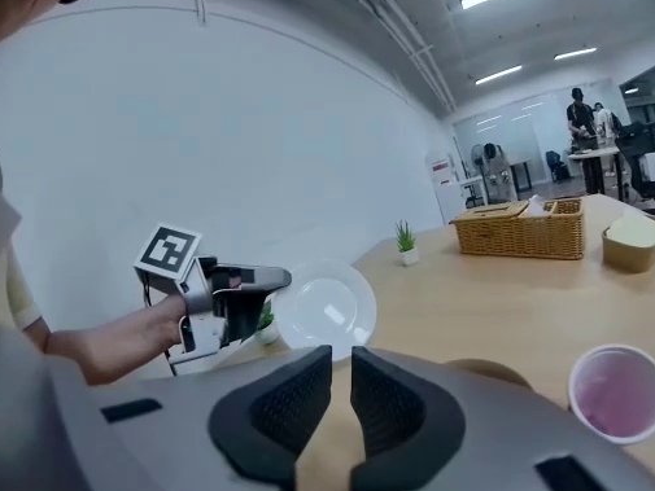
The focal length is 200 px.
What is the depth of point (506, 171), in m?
2.831
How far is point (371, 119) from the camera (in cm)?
134.7
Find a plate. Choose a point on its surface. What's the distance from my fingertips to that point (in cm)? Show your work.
Where the fingertips would meet: at (332, 344), depth ≈ 10.7 cm
Plate: at (328, 305), depth ≈ 28.6 cm
Ahead = object depth - fingertip depth = 28.6 - 10.7 = 17.9 cm
Right of the fingertips ≈ -1.7 cm
Down from the fingertips ≈ 2.6 cm
Total distance = sqrt(ahead^2 + right^2 + down^2) = sqrt(17.9^2 + (-1.7)^2 + 2.6^2) = 18.2 cm
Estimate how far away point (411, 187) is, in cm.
168.5
